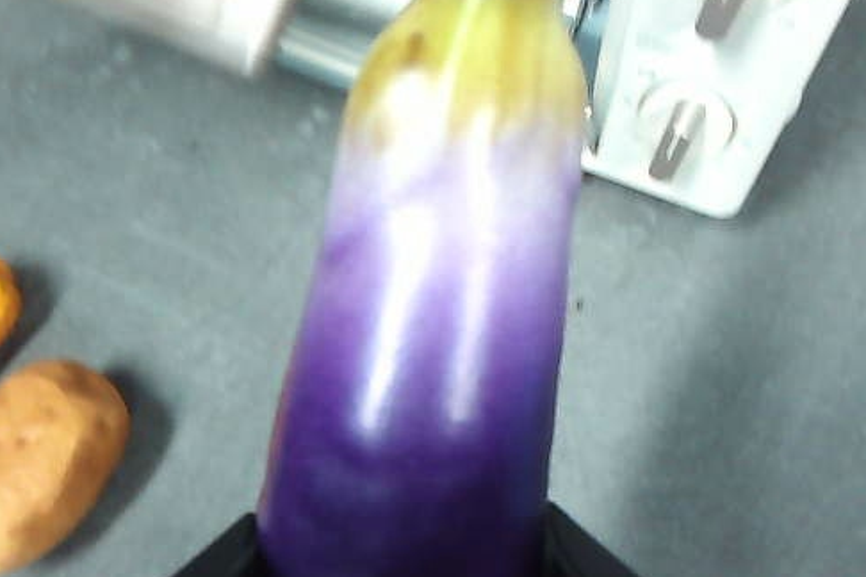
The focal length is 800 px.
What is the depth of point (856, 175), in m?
0.379
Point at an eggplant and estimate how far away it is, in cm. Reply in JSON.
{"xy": [407, 487], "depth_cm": 8.9}
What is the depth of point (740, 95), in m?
0.284
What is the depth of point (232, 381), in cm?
36.8
